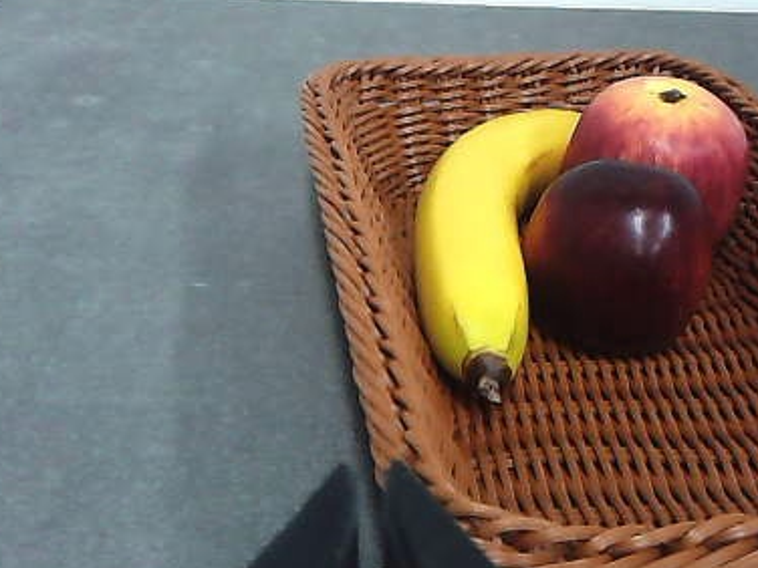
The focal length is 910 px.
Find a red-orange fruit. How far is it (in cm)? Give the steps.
Location: (660, 129)
Opposite edges: (587, 104), (743, 184)
Size in pixels = √((743 − 587)² + (184 − 104)²) = 175 px
Physical size ≈ 6.8 cm
Distance from the camera = focal length × physical size / size in pixels = 910 × 6.8 / 175 = 35.4 cm
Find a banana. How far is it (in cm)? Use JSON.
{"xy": [476, 240], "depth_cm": 32.7}
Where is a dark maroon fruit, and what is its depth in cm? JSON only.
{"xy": [617, 256], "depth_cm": 30.7}
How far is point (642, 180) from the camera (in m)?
0.313
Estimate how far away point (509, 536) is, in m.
0.203
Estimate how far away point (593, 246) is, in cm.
31.1
